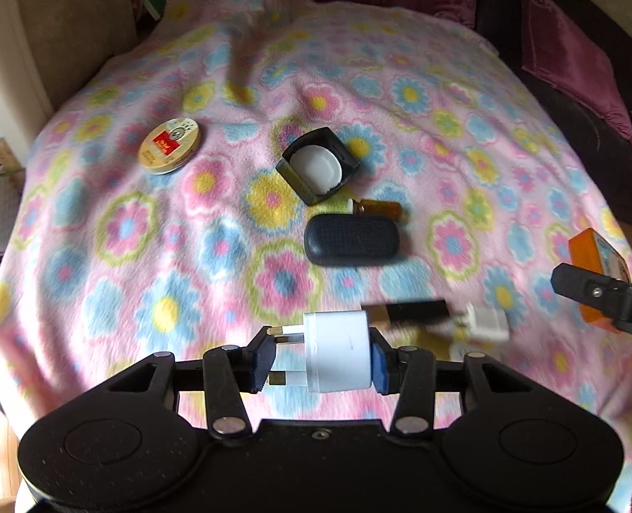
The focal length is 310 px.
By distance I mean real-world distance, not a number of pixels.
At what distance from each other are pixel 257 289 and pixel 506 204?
31.1 centimetres

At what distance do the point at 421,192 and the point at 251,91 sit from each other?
247mm

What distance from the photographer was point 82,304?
213 mm

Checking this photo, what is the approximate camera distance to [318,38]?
453 mm

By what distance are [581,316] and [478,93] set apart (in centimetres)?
38.4

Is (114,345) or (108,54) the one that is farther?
(108,54)

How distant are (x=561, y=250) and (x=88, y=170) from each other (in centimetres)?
55.8

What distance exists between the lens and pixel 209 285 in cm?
24.0

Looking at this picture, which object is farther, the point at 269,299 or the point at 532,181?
the point at 532,181

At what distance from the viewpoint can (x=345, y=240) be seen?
256mm

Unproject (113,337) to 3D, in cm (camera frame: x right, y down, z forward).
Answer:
(-16.7, 6.6, 20.8)

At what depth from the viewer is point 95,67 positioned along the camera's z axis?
14.35 inches

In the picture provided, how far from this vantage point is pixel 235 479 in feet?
0.146

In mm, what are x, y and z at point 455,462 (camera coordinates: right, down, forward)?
(27, 39, 45)

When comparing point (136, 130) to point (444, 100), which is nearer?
point (136, 130)

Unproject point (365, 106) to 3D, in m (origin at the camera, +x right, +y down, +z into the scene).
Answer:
(0.058, -0.179, 0.334)

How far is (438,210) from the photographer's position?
0.315 metres

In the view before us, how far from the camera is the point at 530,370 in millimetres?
223

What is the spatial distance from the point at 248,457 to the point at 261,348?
0.061m

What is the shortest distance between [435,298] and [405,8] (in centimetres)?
91.4

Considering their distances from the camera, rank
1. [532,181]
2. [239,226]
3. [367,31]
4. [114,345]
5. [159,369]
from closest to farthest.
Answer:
[159,369], [114,345], [239,226], [532,181], [367,31]

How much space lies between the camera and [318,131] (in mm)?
284

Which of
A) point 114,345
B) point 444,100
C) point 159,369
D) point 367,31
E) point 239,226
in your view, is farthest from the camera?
point 367,31
